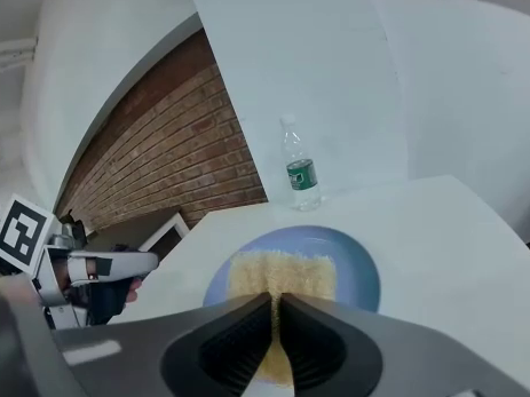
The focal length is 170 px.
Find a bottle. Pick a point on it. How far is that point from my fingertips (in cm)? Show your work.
Where the fingertips would meet: pixel (264, 288), depth ≈ 10.7 cm
Bottle: pixel (300, 167), depth ≈ 36.5 cm
Ahead = object depth − fingertip depth = 36.5 − 10.7 = 25.8 cm
Right of the fingertips ≈ 6.2 cm
Down from the fingertips ≈ -13.9 cm
Straight-line distance = √(ahead² + right² + down²) = √(25.8² + 6.2² + (-13.9)²) = 30.0 cm
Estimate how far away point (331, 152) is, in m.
0.417
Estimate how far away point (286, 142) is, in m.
0.363
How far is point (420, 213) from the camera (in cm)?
27.8
